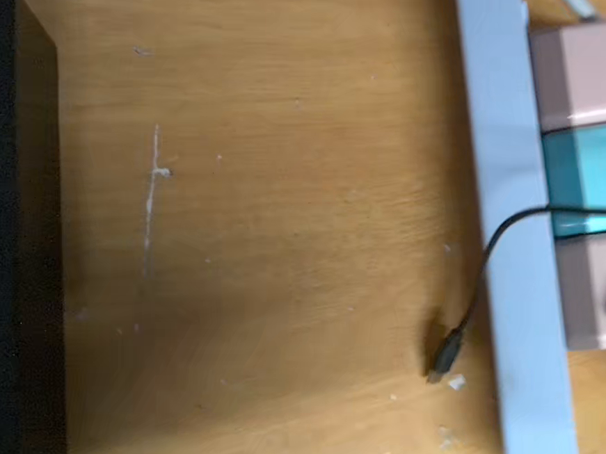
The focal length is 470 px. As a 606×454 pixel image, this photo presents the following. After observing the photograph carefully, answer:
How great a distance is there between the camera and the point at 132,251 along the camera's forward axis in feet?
0.655

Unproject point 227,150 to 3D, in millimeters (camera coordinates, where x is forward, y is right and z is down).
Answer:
(211, -26, -28)

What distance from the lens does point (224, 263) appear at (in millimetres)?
200

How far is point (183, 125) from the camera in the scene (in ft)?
0.698

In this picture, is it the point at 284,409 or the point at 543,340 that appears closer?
the point at 543,340

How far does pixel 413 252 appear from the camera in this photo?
20.5 centimetres

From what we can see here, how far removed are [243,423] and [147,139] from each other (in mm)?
107

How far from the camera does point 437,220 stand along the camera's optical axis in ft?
0.687

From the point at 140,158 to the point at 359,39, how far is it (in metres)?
0.104

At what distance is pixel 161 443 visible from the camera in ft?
0.602

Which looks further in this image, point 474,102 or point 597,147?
point 474,102

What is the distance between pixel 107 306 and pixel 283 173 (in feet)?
0.253

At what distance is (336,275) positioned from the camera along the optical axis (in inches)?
7.91

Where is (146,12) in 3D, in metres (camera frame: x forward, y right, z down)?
(0.223, -0.055, -0.077)

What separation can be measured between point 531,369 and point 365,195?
10.0 cm

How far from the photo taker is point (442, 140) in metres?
0.219

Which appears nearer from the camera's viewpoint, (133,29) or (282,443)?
(282,443)

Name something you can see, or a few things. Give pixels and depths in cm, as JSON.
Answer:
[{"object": "strip", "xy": [506, 182], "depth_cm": 16.8}]
